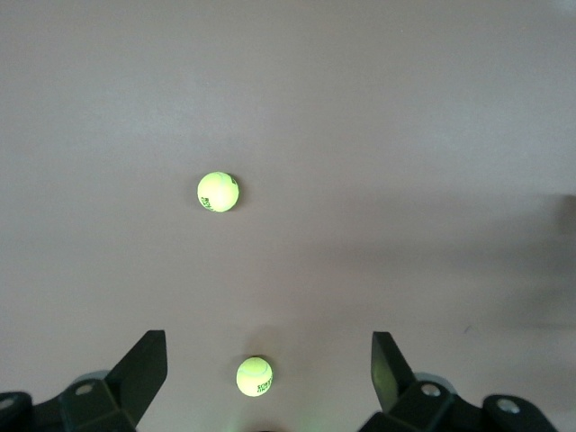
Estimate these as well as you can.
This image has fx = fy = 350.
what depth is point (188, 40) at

58.0 centimetres

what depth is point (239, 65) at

58.8 centimetres

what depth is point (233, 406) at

71.0 centimetres

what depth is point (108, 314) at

66.9 centimetres

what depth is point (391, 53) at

58.6 centimetres

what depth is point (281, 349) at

68.7 centimetres

